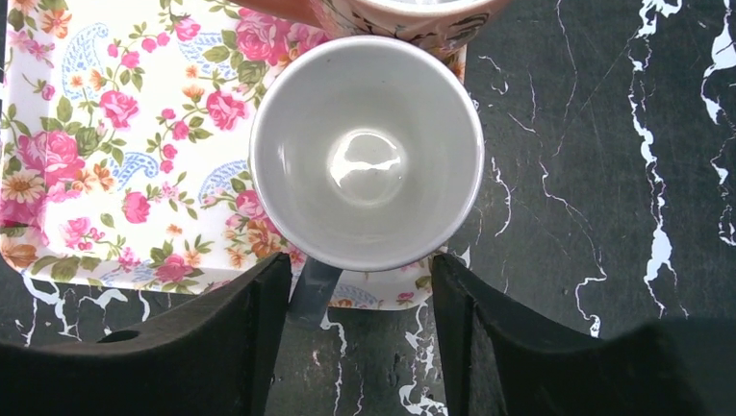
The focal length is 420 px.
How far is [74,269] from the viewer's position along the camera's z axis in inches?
8.05

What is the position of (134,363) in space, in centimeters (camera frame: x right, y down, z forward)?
(-3.1, 2.1, 5.5)

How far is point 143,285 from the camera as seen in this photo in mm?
198

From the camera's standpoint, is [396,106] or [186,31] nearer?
[396,106]

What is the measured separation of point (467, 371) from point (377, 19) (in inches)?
3.64

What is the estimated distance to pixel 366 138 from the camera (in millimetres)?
159

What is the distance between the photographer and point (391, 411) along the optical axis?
0.21 metres

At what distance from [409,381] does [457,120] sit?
14.6 centimetres

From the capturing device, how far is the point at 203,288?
7.85 inches

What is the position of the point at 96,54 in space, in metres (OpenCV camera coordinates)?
(-0.135, -0.076, 0.211)

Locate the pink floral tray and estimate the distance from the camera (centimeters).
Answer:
(97,122), 21.1 centimeters

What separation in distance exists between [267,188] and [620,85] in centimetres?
18.9

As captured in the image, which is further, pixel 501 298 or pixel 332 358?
pixel 332 358

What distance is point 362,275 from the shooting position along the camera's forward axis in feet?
0.70

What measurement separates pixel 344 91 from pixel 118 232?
0.15 metres

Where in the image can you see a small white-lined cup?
[367,151]

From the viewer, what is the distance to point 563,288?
0.697 ft

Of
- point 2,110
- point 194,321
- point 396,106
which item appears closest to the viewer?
point 194,321

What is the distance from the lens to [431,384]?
21.4 centimetres
